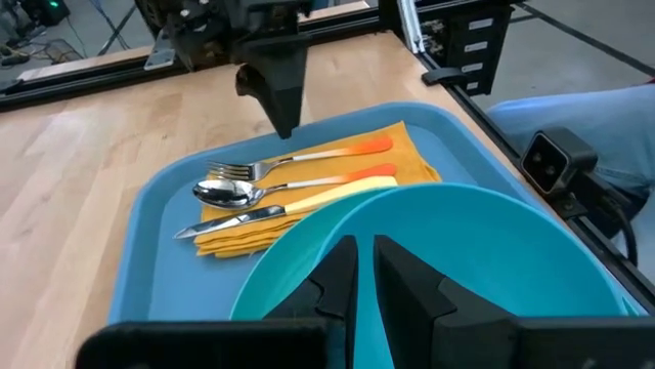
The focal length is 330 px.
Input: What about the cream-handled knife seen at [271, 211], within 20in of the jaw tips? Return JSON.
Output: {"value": true}
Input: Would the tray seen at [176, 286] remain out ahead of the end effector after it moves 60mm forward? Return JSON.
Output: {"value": true}
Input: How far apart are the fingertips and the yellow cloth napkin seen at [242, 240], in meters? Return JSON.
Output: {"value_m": 0.207}
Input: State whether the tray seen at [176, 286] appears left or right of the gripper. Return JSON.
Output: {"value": "left"}
